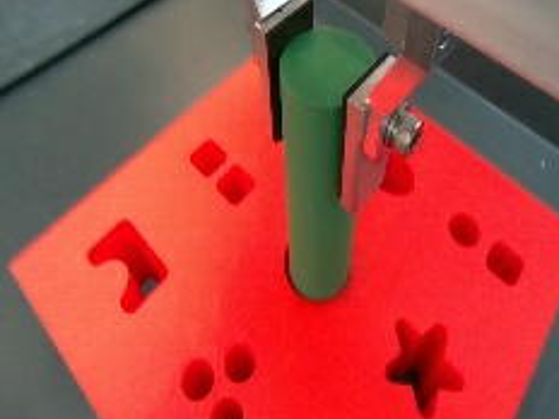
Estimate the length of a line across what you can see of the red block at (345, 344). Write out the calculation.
True size ≈ 24.5 cm
Opposite edges: (53, 227), (514, 412)
Size in the image = √((514 - 53)² + (412 - 227)²) = 497 px
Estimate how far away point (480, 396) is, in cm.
17.3
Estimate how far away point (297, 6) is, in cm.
12.8
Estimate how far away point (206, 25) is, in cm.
36.2
